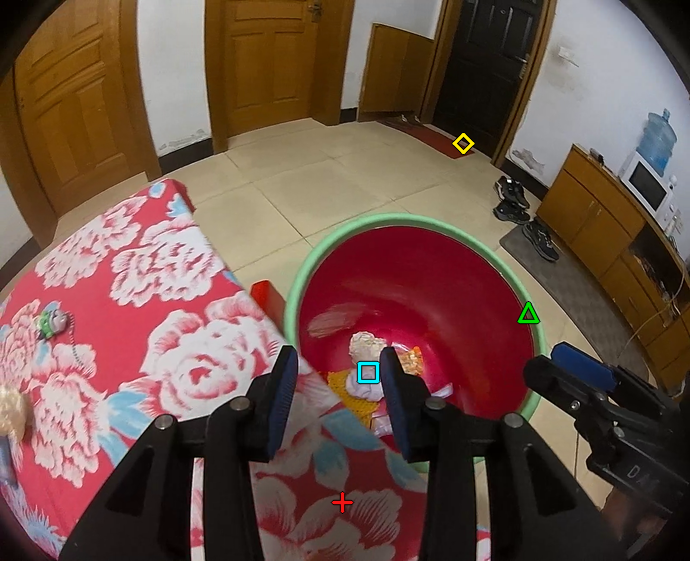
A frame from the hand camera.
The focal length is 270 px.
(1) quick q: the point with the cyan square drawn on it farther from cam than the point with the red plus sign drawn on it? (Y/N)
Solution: Y
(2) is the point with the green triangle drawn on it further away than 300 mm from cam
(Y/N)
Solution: N
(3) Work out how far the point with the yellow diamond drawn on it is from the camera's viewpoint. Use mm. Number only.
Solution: 1993
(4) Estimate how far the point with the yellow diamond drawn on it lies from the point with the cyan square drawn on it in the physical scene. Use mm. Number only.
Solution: 2410
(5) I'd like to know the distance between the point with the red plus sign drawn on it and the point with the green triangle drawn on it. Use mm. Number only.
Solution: 237
